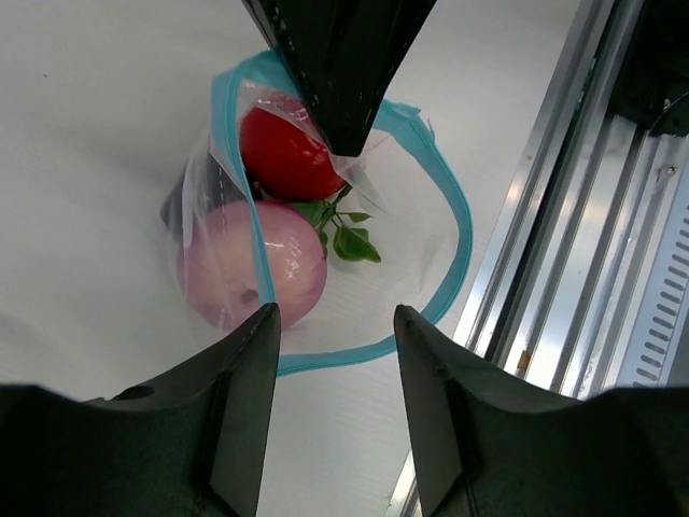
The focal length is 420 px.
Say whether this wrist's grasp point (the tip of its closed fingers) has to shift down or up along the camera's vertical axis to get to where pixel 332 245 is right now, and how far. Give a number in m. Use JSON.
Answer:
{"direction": "up", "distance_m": 0.032}

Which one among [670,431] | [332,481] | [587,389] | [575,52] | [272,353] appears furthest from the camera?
[575,52]

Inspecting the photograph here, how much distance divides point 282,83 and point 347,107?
0.023 metres

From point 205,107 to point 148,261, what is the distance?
12.2 centimetres

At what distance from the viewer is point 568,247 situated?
33.3 centimetres

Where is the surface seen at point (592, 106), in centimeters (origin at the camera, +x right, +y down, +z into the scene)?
(20.9, -13.3, 35.2)

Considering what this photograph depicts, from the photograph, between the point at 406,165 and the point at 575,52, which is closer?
the point at 406,165

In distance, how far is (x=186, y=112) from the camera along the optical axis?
12.29 inches

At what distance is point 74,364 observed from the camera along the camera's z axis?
281mm

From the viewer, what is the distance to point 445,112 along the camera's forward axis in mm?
336

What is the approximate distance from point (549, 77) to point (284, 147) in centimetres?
25.0

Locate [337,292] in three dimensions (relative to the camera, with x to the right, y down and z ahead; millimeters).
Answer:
(-6, 22, 307)

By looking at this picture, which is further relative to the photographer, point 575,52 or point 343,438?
point 575,52

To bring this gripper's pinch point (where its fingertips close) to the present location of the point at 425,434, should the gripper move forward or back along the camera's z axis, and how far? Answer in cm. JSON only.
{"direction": "back", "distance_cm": 5.0}

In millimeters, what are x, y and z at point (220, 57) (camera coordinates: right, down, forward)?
(-97, -158, 321)

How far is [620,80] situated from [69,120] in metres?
0.438

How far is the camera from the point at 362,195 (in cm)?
31.8

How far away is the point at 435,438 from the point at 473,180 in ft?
0.899

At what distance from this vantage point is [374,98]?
0.487 feet

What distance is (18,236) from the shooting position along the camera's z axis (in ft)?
0.943

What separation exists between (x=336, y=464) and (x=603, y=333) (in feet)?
0.746

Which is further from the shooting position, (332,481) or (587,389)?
(587,389)

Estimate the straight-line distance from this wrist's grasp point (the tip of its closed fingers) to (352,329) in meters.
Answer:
0.159

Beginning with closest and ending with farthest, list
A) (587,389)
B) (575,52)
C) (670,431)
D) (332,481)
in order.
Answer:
(670,431) → (332,481) → (587,389) → (575,52)

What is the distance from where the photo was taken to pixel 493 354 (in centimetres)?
31.8

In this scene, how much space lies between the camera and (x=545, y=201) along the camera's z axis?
33.8 cm

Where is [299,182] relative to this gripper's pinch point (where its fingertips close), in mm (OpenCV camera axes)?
(-26, -68, 107)
